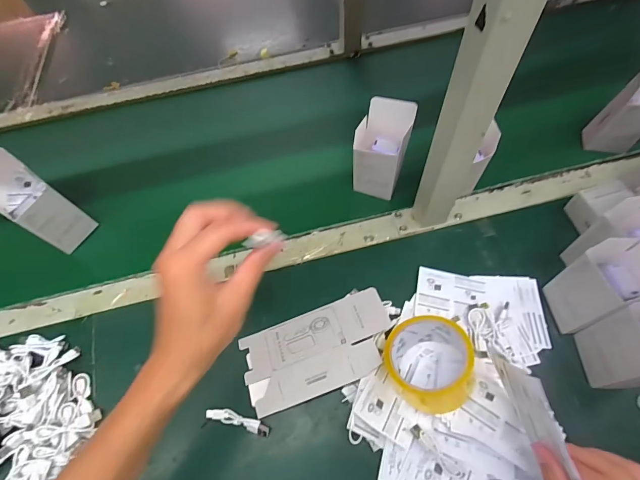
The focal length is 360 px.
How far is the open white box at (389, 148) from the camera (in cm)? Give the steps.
Edge pixels: (392, 98), (364, 194)
Actual size ~ 14.4 cm
Size in pixels = sqrt((392 - 364)**2 + (194 - 98)**2) = 100 px
Distance from the camera = focal length * actual size / size in pixels = 360 * 14.4 / 100 = 51.8 cm
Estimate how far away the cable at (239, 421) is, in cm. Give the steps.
Edge pixels: (206, 411), (270, 430)
Actual size ~ 7.9 cm
Size in pixels = sqrt((270 - 206)**2 + (430 - 411)**2) = 67 px
Distance from the camera = focal length * actual size / size in pixels = 360 * 7.9 / 67 = 42.4 cm
